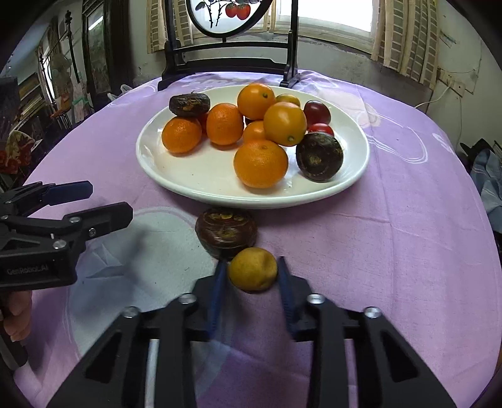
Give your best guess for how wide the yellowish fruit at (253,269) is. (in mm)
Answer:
29 millimetres.
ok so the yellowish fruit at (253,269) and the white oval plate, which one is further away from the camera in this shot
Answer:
The white oval plate.
